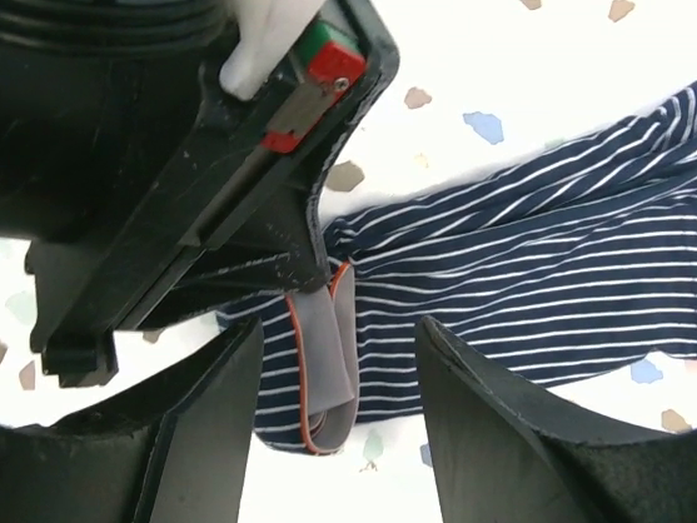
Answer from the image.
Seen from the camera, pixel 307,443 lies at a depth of 172 mm.
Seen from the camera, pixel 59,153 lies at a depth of 74 mm.
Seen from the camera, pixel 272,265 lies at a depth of 158 mm.
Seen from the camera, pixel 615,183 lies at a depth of 196 mm.
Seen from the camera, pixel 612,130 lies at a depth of 197 mm.
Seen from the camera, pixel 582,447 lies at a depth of 45 mm.
